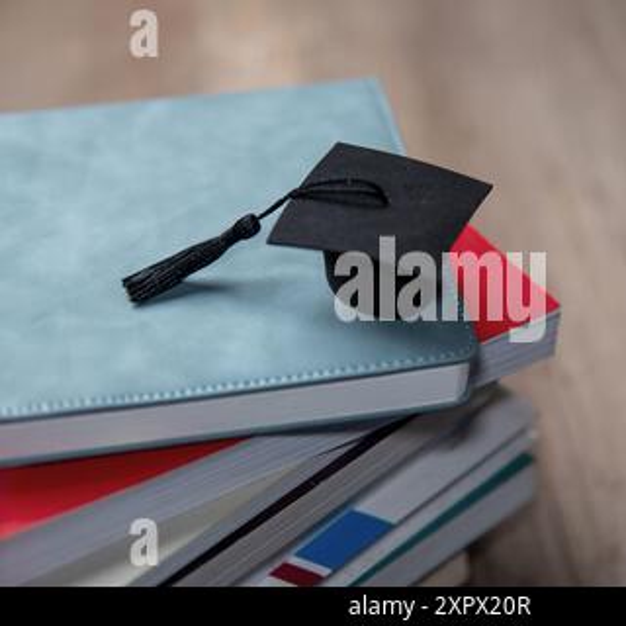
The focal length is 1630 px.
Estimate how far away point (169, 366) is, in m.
0.483
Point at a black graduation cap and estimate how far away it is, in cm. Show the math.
Pixel: (343, 214)
Edge pixels: (124, 280), (484, 182)
Apparent span = √((484 − 124)² + (280 − 182)²) = 373 px
Actual span ≈ 11.4 cm
Depth = focal length × actual span ÷ apparent span = 1630 × 11.4 ÷ 373 = 49.8 cm
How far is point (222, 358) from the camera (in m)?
0.485
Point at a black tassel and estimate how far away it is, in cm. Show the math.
Pixel: (243, 231)
Edge pixels: (126, 290), (374, 182)
Apparent span = √((374 − 126)² + (290 − 182)²) = 270 px
Actual span ≈ 8.3 cm
Depth = focal length × actual span ÷ apparent span = 1630 × 8.3 ÷ 270 = 50.1 cm
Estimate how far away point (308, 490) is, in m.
0.521
